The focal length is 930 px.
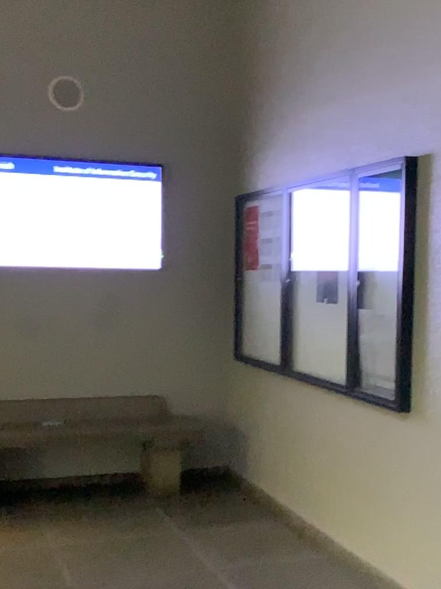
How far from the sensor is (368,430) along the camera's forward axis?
4.45m

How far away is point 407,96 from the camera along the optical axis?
4.08m

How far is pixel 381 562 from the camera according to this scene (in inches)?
168

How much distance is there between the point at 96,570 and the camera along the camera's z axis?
4.52 metres

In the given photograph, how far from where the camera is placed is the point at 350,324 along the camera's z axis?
4.58 m

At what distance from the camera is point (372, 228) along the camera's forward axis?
14.4 feet
